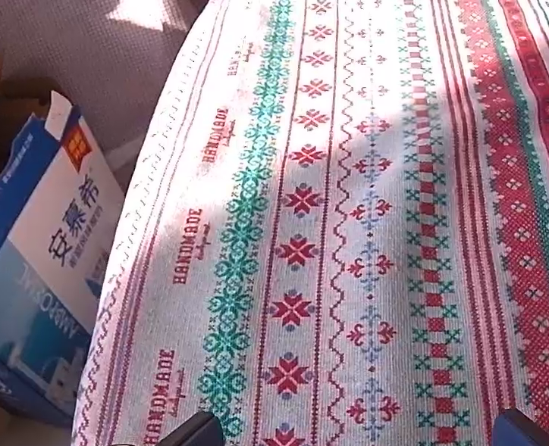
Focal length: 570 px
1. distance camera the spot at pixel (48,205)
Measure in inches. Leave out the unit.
18.8
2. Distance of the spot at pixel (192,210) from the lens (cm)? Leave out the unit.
26.5
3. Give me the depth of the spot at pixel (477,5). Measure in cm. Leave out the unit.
33.8
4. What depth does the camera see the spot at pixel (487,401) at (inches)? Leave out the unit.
7.3
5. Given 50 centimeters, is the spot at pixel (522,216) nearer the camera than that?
Yep
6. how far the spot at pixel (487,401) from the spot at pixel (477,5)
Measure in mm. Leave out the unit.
265
